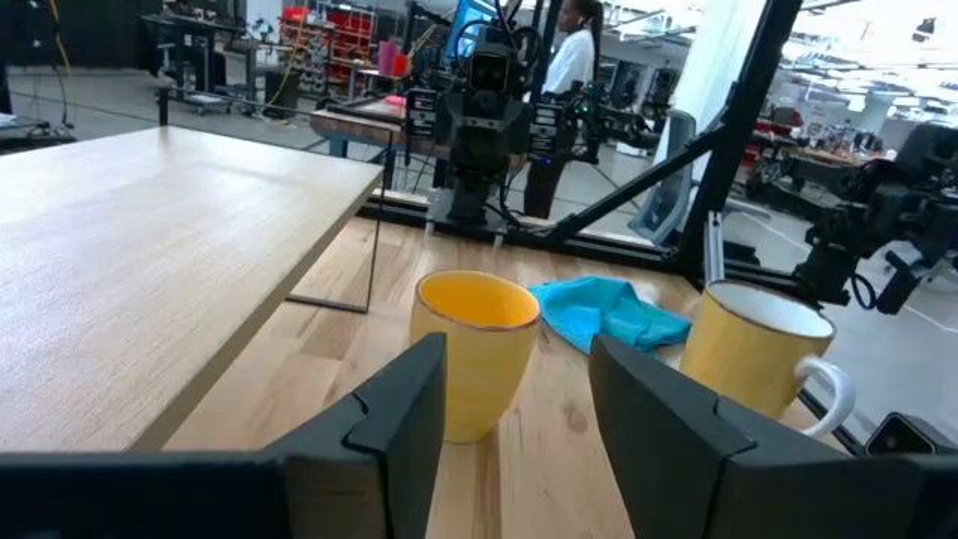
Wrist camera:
Dragging the mouse pointer from the handle to the cup in this image, which way would it move, right or left?
Answer: Left
Pushing the handle from its right side in the image, would it travel toward the edge or the middle of the photo?
Answer: The middle
